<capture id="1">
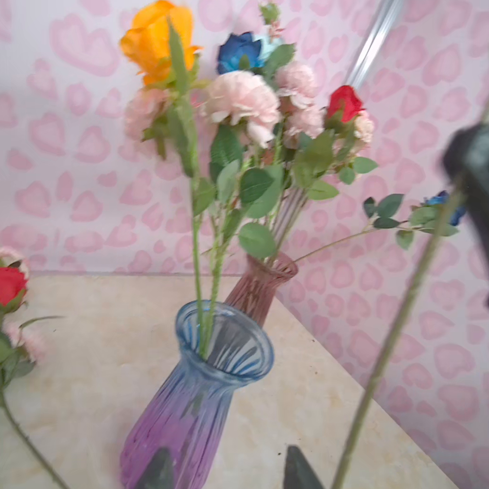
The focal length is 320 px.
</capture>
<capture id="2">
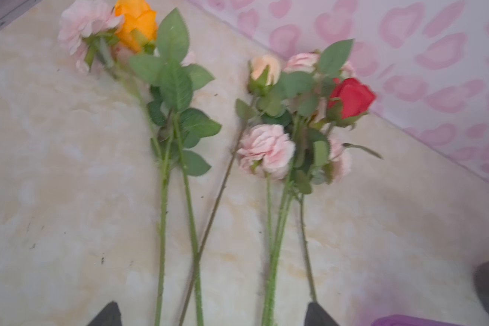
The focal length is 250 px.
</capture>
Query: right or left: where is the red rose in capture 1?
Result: left
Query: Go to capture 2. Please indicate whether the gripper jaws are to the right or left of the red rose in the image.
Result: left
